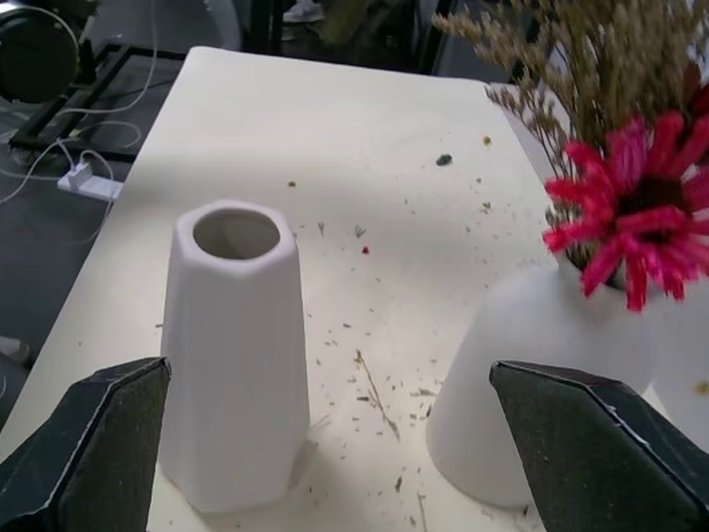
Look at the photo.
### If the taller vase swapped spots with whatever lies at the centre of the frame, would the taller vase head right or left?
Right

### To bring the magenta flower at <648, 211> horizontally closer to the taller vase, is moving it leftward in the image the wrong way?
No

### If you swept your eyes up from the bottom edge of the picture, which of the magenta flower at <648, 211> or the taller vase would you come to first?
The taller vase

